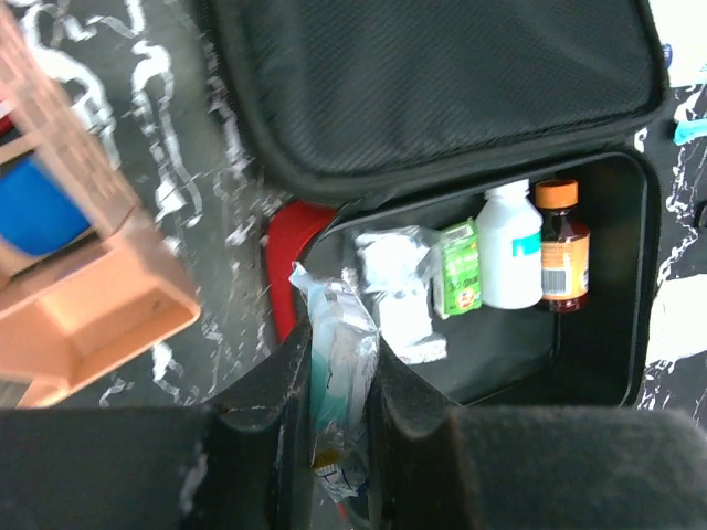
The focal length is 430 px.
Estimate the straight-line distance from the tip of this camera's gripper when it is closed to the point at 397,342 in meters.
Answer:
0.185

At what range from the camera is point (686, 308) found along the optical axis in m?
0.460

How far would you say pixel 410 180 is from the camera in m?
0.210

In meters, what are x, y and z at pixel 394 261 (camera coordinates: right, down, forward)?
(0.033, -0.004, 0.286)

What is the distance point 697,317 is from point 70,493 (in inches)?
23.73

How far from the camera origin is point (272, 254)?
0.892 ft

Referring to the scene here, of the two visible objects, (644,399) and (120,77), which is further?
(644,399)

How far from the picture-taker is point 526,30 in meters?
0.233

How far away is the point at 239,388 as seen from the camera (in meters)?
0.083

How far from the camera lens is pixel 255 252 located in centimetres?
29.4

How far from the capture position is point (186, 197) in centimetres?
26.8

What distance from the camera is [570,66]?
9.38 inches

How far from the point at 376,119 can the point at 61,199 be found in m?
0.170

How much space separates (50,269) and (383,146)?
187 millimetres

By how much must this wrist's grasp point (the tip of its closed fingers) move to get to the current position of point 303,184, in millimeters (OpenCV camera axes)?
(-17, -56, 46)

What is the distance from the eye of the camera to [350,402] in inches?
4.11

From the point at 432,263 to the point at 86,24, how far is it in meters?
0.250

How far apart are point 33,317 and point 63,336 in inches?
0.98

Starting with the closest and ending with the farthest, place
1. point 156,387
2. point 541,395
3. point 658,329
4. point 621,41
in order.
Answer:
point 621,41 → point 156,387 → point 541,395 → point 658,329

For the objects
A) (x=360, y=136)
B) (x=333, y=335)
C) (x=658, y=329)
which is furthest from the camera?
(x=658, y=329)

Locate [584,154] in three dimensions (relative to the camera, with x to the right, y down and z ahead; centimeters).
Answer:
(14.5, -6.9, 26.0)

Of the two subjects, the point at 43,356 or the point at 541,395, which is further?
the point at 541,395

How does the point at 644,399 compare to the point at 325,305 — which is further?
the point at 644,399

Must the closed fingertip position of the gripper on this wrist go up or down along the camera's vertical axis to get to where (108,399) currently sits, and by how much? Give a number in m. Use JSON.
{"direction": "down", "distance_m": 0.070}

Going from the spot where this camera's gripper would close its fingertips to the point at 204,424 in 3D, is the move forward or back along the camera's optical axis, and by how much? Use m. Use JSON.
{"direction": "back", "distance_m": 0.116}

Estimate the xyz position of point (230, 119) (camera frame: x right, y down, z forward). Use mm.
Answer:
(-70, -91, 264)
